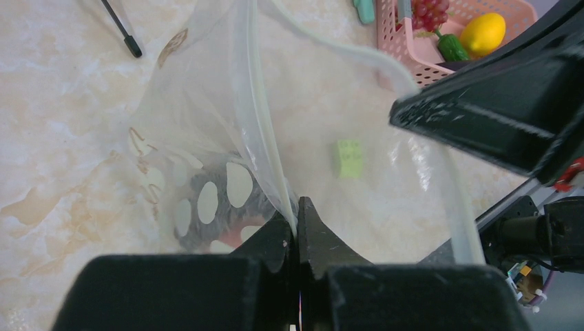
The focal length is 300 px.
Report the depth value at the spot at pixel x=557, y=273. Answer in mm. about 485 millimetres
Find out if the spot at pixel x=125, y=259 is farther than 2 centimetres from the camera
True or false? true
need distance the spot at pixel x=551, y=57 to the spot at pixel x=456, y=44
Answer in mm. about 425 millimetres
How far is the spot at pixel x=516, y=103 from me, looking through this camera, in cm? about 15.1 centimetres
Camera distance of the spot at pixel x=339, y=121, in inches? about 16.2 inches
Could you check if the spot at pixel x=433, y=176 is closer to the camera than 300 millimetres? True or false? false
